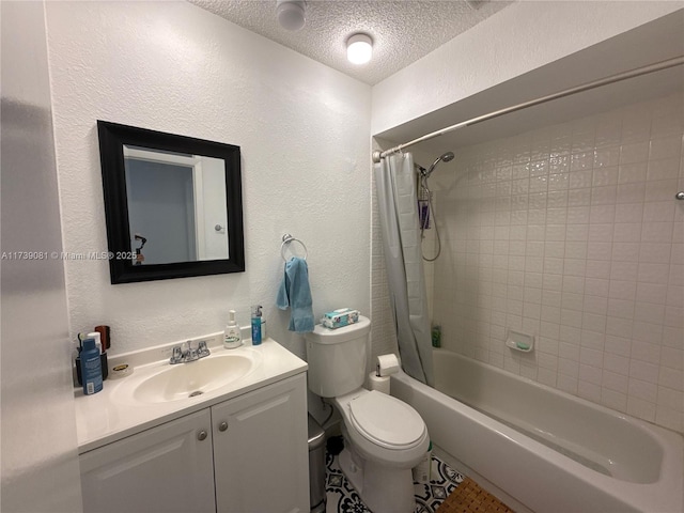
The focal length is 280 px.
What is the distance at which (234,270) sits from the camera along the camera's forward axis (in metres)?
1.39

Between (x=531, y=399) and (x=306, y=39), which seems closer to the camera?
(x=306, y=39)

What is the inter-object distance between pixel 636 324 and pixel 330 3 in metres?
2.19

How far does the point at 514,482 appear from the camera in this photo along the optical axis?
1337 mm

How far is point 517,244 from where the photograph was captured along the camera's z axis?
194 centimetres

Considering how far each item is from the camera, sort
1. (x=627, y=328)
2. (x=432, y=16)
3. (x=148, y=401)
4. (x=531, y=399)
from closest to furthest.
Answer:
(x=148, y=401), (x=432, y=16), (x=627, y=328), (x=531, y=399)

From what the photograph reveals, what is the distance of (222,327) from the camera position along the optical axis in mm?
1385

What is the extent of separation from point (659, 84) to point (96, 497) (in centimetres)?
266

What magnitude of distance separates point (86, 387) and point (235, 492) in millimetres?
651

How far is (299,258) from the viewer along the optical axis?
1560 millimetres

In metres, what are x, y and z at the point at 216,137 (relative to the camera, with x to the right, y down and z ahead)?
(-0.59, -0.56, 1.32)

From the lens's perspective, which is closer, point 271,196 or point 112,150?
point 112,150

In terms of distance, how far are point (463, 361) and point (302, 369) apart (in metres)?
1.59

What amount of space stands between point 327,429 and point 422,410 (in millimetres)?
621

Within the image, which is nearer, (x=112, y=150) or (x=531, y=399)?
(x=112, y=150)

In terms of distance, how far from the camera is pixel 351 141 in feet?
5.85

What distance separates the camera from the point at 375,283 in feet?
6.48

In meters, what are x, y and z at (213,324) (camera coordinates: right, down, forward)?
(-0.62, 0.33, 1.36)

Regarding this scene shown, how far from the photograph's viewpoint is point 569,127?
170 cm

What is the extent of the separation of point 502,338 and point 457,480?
3.16 feet

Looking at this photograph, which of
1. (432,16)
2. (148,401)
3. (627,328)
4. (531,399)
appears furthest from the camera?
(531,399)

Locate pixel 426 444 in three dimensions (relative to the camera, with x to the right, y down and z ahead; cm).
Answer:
(38, 84, 126)

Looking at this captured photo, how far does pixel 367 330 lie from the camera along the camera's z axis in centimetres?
161
